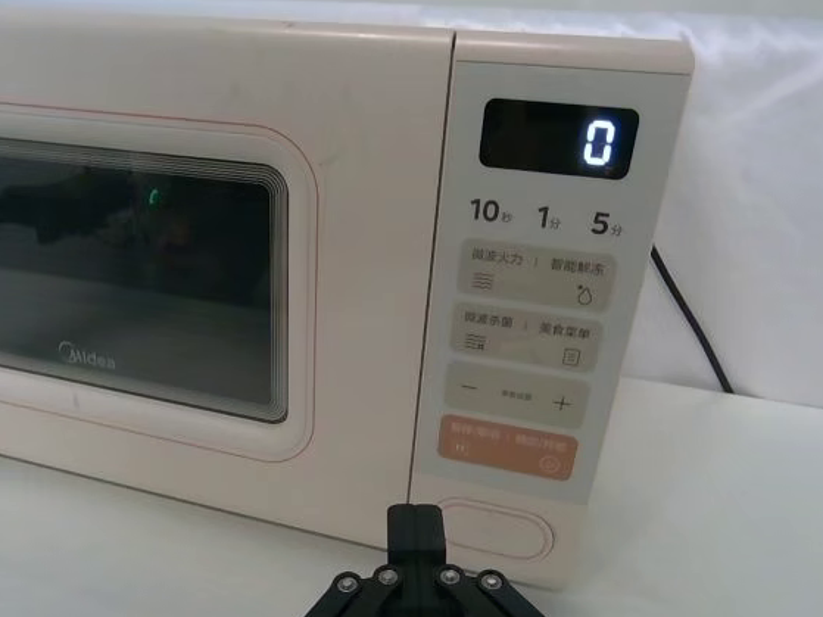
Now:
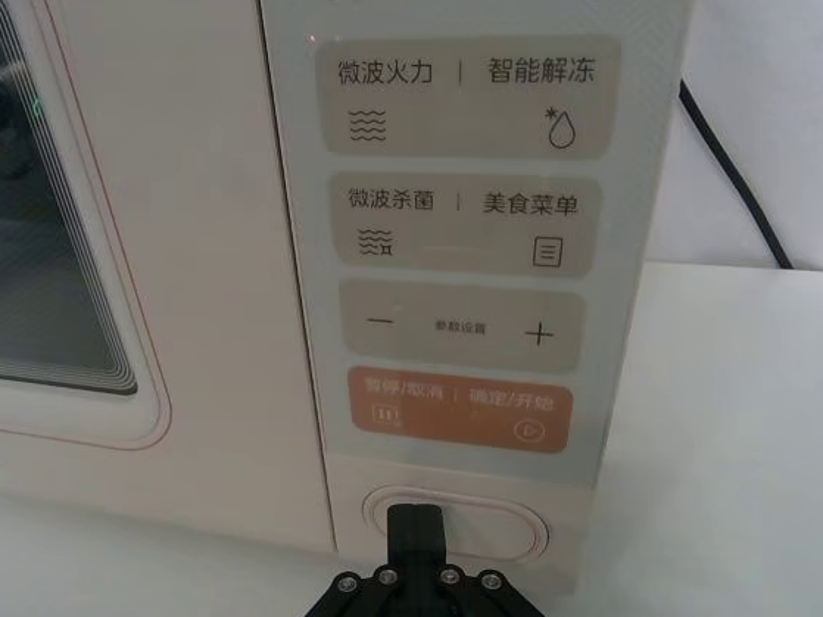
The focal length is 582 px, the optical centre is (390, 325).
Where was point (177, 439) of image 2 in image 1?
[309, 456]
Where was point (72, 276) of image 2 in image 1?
[267, 340]
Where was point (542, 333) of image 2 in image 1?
[564, 403]
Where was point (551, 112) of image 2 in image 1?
[580, 287]
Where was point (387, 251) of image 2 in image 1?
[481, 347]
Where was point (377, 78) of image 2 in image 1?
[492, 259]
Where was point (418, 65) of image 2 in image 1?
[515, 255]
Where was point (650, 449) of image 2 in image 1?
[619, 510]
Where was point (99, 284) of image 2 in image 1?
[286, 348]
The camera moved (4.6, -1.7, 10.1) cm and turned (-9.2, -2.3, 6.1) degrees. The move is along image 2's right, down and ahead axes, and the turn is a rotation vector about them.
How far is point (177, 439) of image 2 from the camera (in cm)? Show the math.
In image 1: (309, 456)
Lens distortion: small
Corrected for the turn = (309, 456) rotated by (9.2, 2.3, -6.1) degrees = (343, 367)
Shift in x = 343 - 177 = 166 px
Pixels from centre = 343 - 390 = -47 px
Depth = (focal length · move right - pixels from centre · move ahead) / shift = (582 · 4.6 - (-47) · 10.1) / 166 = (2677.2 - (-474.7)) / 166 = 3151.9 / 166 = 19.0 cm
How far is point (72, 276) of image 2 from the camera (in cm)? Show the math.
In image 1: (267, 340)
Lens distortion: small
Corrected for the turn = (267, 340) rotated by (9.2, 2.3, -6.1) degrees = (288, 258)
Shift in x = 288 - 72 = 216 px
Pixels from centre = 288 - 390 = -102 px
Depth = (focal length · move right - pixels from centre · move ahead) / shift = (582 · 4.6 - (-102) · 10.1) / 216 = (2677.2 - (-1030.2)) / 216 = 3707.4 / 216 = 17.2 cm
